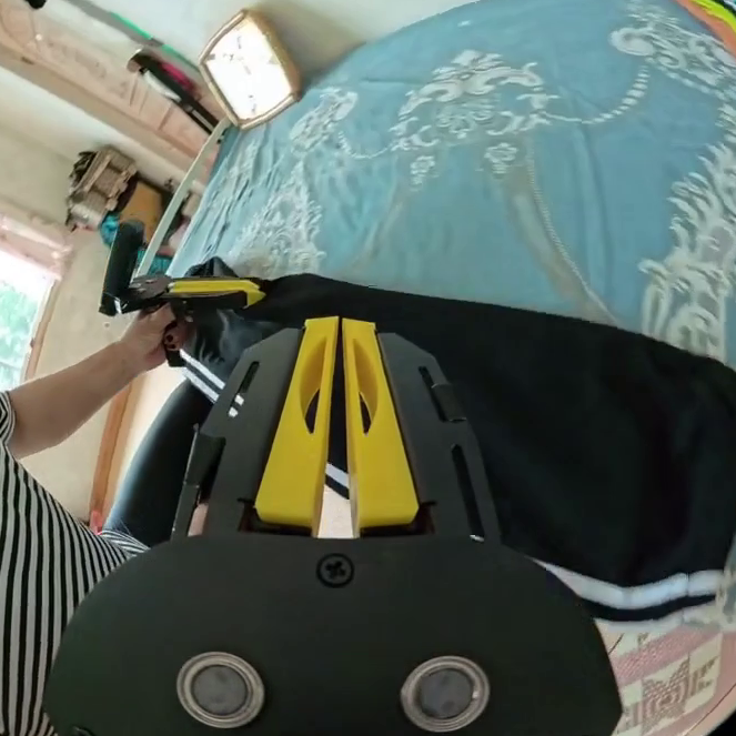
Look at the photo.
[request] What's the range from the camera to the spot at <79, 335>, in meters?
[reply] 2.459 m.
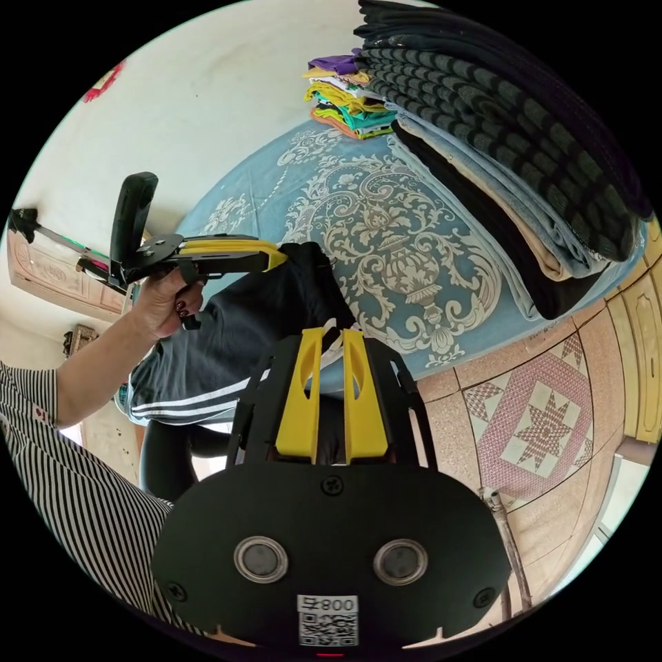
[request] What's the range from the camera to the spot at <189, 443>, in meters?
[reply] 0.501 m.
